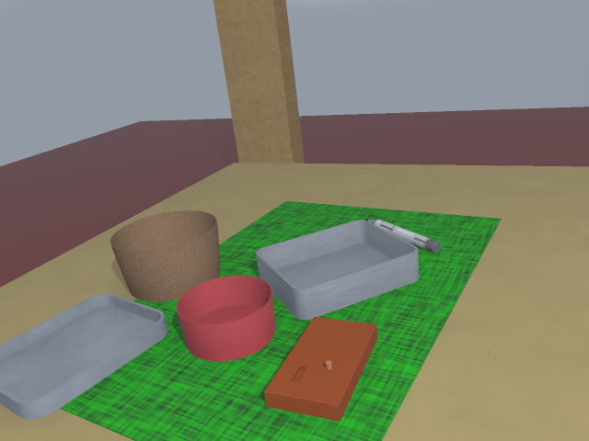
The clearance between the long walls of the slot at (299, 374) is 0.7 centimeters.
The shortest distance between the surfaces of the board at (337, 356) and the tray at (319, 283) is 2.3 centimeters.
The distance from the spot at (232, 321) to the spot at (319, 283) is 11.2 centimeters.
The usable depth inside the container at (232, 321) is 3.8 centimeters.
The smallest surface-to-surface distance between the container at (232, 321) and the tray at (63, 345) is 2.6 centimeters.
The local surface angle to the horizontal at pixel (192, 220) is 85°.
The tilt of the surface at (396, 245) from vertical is 0°.
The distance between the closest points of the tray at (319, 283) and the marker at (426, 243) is 4.0 centimeters.
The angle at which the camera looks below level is 21°.
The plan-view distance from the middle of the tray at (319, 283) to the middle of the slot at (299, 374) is 21.2 centimeters.
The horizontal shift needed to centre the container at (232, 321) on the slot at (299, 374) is 12.7 centimeters.
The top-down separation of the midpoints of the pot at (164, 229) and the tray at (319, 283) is 22.1 centimeters.
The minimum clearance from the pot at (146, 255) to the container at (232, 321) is 5.9 centimeters.
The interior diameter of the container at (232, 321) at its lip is 9.9 centimeters.
